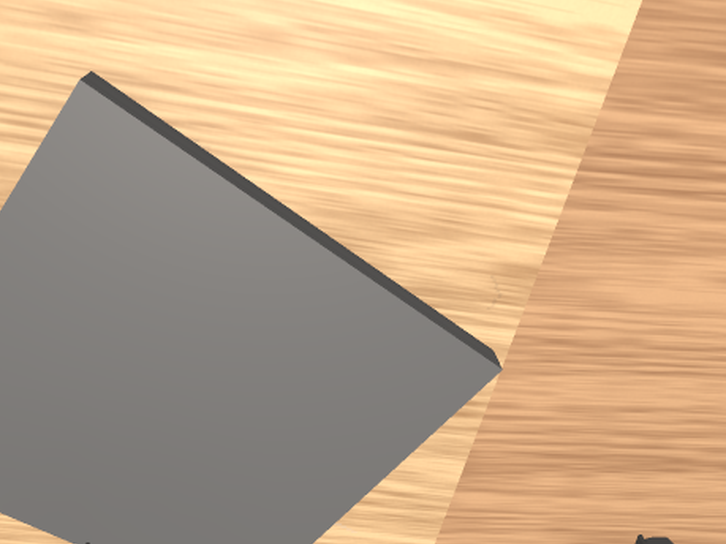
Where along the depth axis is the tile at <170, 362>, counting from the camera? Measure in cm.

The camera is 12.4 cm from the tile at <170, 362>.

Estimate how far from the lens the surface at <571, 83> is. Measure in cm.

11.3 cm.

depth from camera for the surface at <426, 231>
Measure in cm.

Maybe 12.4 cm.

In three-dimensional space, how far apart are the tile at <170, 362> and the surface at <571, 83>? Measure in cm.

That's roughly 9.1 cm.

